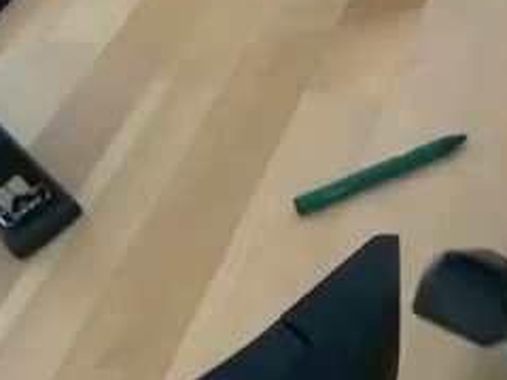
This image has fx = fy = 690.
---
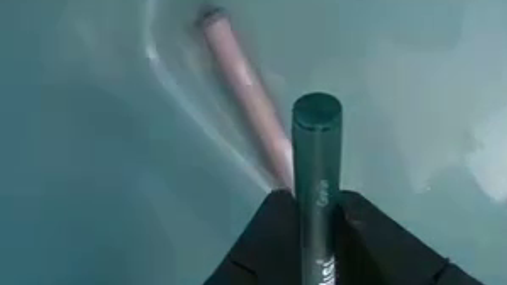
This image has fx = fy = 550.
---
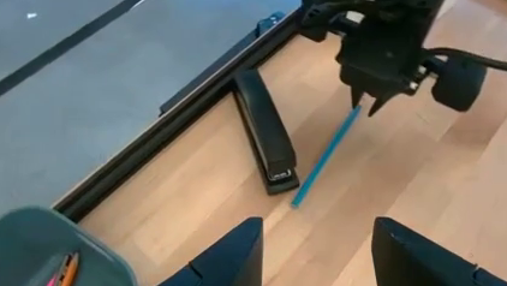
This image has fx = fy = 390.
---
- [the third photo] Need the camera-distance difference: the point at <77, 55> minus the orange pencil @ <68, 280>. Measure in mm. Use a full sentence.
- The additional distance from the camera to the point at <77, 55>, beyond the orange pencil @ <68, 280>, is 1420 millimetres.
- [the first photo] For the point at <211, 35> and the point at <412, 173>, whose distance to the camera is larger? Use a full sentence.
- Measured from the camera, the farther of the point at <211, 35> and the point at <412, 173> is the point at <211, 35>.
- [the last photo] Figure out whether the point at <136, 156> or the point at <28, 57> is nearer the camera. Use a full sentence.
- Between the point at <28, 57> and the point at <136, 156>, the one more in the foreground is the point at <136, 156>.
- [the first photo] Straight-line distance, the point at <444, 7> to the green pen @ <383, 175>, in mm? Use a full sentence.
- distance from the point at <444, 7> to the green pen @ <383, 175> is roughly 129 millimetres
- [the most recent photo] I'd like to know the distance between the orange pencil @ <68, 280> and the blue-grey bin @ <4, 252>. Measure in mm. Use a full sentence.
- Between the orange pencil @ <68, 280> and the blue-grey bin @ <4, 252>, the distance is 59 millimetres.
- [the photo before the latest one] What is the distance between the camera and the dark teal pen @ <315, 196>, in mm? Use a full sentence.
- The dark teal pen @ <315, 196> is at a depth of 95 millimetres.
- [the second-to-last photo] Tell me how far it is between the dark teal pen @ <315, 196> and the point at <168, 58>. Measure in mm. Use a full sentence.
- The estimated distance from the point at <168, 58> to the dark teal pen @ <315, 196> is 66 millimetres.
